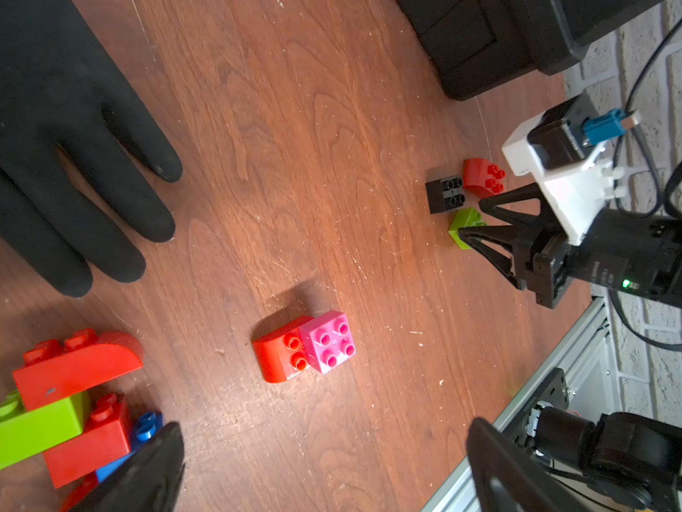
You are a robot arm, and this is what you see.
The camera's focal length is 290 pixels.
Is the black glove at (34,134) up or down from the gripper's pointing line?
Up.
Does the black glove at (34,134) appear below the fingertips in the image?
No.
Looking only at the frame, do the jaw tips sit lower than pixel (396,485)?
No.
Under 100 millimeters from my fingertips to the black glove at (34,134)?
No.
